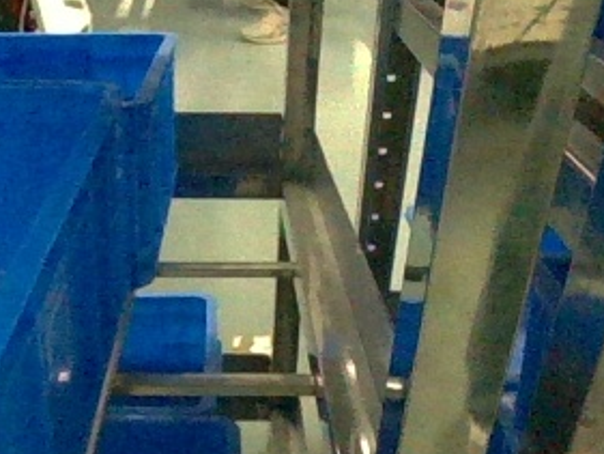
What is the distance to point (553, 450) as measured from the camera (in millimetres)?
433

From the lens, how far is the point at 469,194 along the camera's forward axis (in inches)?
11.93

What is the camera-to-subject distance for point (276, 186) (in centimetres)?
113.6

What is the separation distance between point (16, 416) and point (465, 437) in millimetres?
189

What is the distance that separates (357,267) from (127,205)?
0.243 m

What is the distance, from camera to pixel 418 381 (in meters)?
0.348

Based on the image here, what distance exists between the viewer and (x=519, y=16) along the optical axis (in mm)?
269

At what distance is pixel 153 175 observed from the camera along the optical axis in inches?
30.54

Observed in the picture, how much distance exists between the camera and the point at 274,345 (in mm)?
1245

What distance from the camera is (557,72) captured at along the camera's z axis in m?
0.280

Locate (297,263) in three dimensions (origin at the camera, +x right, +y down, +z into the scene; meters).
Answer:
(-0.007, 0.038, 0.902)

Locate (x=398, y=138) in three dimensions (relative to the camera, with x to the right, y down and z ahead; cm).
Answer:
(11.4, -10.7, 108.2)

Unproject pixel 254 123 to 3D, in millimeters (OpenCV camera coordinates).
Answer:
(-64, -133, 1120)

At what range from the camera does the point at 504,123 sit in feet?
0.947
